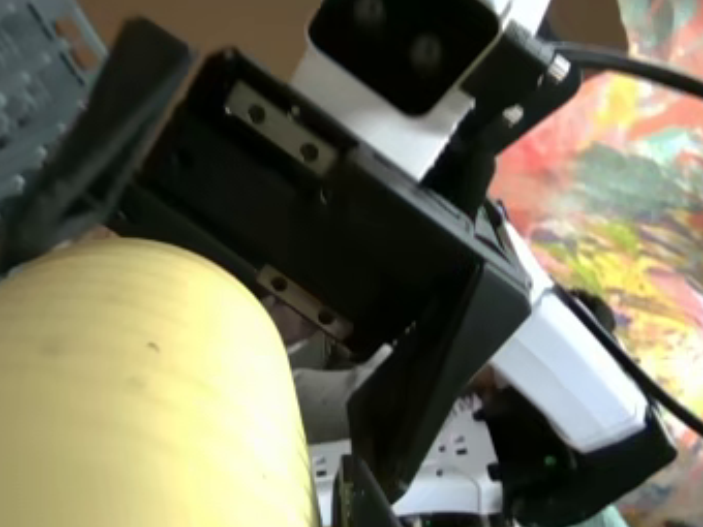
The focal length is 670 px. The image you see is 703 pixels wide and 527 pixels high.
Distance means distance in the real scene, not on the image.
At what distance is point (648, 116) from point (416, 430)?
9.939 ft

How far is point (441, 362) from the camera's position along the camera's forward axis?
172mm

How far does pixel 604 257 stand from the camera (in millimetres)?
3141

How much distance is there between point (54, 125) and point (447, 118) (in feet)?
1.92

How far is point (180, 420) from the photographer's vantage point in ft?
0.21

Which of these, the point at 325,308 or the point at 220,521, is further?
the point at 325,308

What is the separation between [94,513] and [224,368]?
0.03 metres

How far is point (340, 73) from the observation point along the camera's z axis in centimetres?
18.8

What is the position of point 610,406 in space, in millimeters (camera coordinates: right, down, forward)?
(157, 87, 415)

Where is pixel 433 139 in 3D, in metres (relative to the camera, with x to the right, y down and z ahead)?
(0.023, -0.036, 0.194)

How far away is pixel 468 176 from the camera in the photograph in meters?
0.27

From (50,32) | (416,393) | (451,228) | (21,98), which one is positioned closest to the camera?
(416,393)

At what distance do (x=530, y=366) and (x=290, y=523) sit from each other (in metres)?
0.34

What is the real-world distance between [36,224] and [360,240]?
0.318ft

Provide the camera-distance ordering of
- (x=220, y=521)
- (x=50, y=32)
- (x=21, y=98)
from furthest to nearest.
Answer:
1. (x=50, y=32)
2. (x=21, y=98)
3. (x=220, y=521)

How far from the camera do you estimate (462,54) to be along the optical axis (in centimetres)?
17.2

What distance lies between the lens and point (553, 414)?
42.1 centimetres

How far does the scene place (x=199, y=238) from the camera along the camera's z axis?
0.21m

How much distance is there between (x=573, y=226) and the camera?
3.07m

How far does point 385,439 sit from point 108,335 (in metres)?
0.11

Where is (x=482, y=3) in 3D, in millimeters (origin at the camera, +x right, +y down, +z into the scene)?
(32, -63, 162)

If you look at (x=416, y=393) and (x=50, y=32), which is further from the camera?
(x=50, y=32)

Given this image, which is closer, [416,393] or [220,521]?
[220,521]
